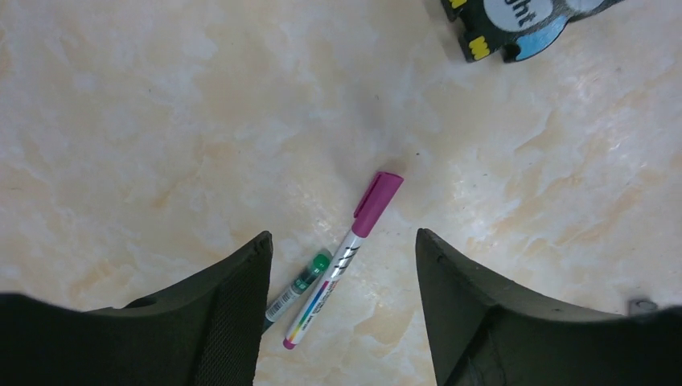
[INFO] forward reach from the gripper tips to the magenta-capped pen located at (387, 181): 46 mm
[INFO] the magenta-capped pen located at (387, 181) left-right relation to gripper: right
